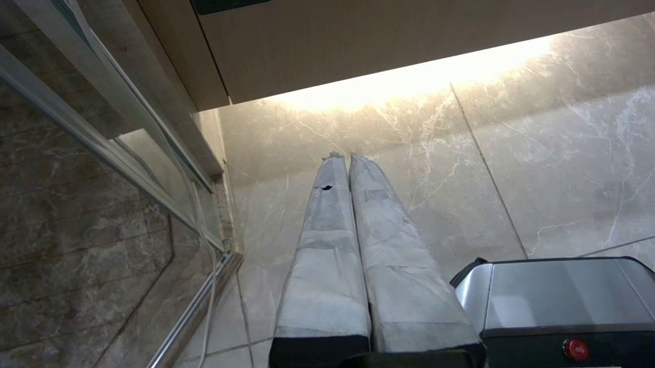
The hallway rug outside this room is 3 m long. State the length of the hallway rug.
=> The hallway rug is 3 m long.
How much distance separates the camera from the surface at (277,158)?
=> 0.858 meters
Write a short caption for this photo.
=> Gripper with white-wrapped fingers above a tiled floor
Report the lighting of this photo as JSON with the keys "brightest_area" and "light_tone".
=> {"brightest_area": "floor along the bottom edge of the wooden panel", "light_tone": "warm"}
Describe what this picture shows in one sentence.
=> Two long, white-wrapped gripper fingers point across a grey marble-look tiled floor toward a wooden panel lit from below, with a glass panel in a metal frame on the left and a silver and black device with a red button at the lower right.
